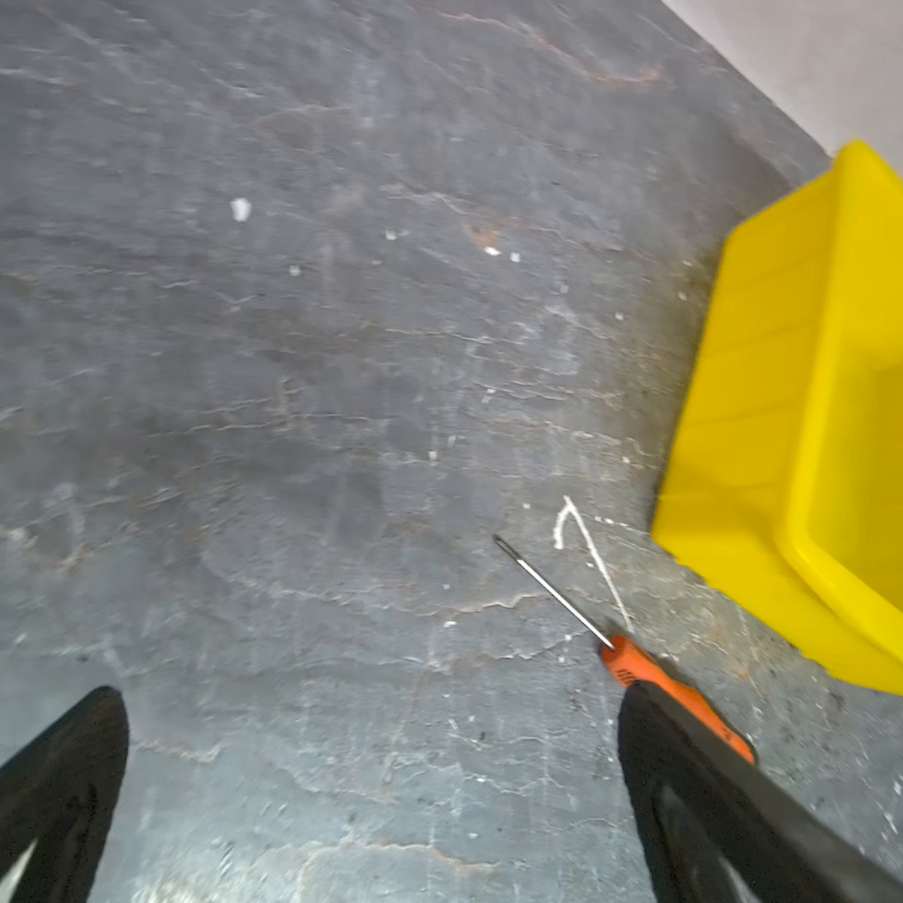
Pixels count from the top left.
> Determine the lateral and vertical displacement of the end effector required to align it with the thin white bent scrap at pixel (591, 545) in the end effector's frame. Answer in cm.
11.0 centimetres right, 7.3 centimetres down
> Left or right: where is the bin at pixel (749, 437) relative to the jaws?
right
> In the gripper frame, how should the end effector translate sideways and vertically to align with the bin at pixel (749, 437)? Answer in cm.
18.0 centimetres right, 2.2 centimetres down
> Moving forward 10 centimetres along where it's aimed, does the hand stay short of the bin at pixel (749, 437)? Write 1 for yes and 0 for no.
1
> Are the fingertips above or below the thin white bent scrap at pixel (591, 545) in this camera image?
below
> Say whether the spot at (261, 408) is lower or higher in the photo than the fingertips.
higher
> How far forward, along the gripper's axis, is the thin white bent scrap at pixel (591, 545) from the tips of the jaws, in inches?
5.6 inches
